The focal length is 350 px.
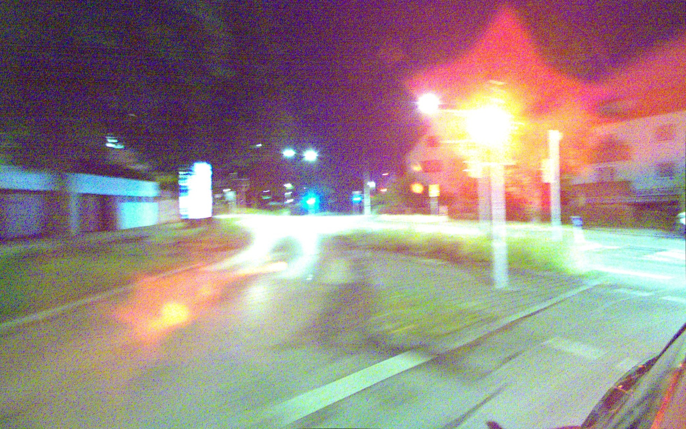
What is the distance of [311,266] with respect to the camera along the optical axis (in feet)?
28.2

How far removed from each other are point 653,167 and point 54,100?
36.4 m

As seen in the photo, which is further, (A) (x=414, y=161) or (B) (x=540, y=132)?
(A) (x=414, y=161)

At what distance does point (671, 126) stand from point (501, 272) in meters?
29.3

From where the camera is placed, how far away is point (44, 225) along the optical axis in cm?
2193

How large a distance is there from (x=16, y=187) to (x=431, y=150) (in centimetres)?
3647

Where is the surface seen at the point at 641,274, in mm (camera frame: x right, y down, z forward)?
(7028, 1417, 8210)

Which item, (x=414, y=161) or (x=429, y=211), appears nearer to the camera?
(x=429, y=211)

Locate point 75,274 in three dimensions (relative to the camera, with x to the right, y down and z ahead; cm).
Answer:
(-436, 103, 590)

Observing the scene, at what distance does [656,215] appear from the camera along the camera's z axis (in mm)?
21498

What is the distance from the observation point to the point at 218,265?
28.8ft

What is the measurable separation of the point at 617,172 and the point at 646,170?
7.09ft

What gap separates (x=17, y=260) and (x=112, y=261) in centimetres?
217

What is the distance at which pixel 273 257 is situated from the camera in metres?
10.1

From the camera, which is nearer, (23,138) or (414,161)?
(23,138)

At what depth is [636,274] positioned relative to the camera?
318 inches

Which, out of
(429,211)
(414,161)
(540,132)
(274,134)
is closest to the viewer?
(274,134)

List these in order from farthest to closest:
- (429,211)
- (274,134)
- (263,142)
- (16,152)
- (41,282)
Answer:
(429,211), (263,142), (274,134), (16,152), (41,282)

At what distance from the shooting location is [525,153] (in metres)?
21.7

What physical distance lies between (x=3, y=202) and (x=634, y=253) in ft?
96.9

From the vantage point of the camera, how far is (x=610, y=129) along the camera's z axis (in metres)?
29.7

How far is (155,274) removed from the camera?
7093mm

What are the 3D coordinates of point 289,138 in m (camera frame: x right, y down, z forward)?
(-2.47, -3.48, 17.95)
